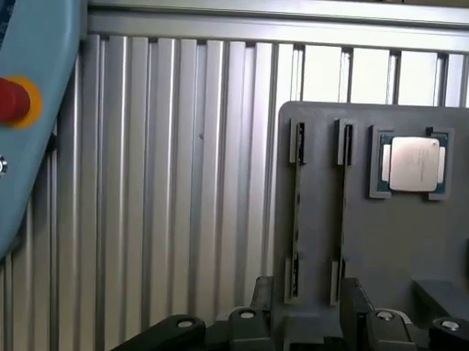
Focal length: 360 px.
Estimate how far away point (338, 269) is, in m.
0.287
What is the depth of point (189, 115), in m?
0.295
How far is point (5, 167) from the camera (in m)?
0.257
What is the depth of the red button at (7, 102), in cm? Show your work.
Real size ≈ 2.7 cm
Opposite edges: (7, 80), (7, 121)
Size in the image = 121 - 80 = 41 px
Depth = focal length * real size / size in the image = 360 * 2.7 / 41 = 23.7 cm
